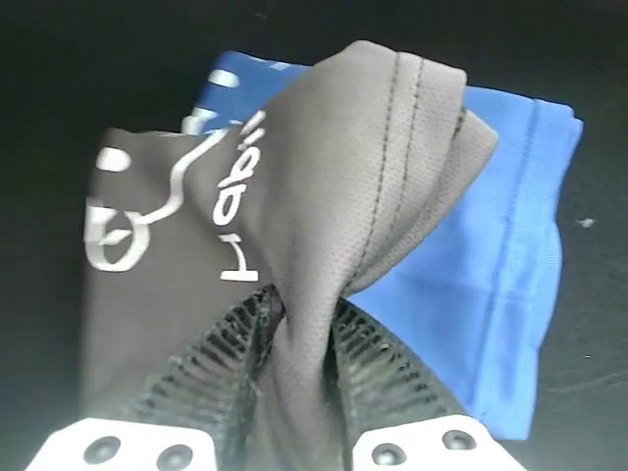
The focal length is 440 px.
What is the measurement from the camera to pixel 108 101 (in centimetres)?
28.8

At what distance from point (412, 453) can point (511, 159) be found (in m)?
0.162

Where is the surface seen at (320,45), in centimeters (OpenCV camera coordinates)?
(0.7, -12.4, 30.3)

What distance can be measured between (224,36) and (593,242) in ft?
0.923

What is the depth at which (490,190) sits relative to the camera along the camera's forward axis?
0.203 m

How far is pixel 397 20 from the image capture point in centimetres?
31.0

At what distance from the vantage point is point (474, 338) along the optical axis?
0.192 metres

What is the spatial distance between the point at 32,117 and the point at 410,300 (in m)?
0.255

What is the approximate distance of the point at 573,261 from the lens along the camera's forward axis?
0.948 ft

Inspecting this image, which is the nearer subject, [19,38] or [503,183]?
[503,183]

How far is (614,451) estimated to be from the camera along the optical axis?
27.8 cm

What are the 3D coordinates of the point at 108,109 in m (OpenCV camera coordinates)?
(-0.129, -0.076, 0.287)

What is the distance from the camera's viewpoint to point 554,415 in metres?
0.277

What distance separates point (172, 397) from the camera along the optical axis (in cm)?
10.1

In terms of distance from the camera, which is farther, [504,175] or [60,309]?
[60,309]

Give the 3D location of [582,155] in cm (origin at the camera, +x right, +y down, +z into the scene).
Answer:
(18.5, -4.9, 30.4)

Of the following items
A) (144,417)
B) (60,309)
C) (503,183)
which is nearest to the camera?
(144,417)

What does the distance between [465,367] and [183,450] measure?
5.54 inches

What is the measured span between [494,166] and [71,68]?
0.263 m

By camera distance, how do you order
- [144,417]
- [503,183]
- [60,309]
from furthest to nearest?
[60,309] > [503,183] > [144,417]

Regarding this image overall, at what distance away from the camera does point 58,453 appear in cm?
8.1

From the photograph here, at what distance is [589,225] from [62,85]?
1.165 feet

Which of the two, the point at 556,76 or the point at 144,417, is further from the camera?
the point at 556,76
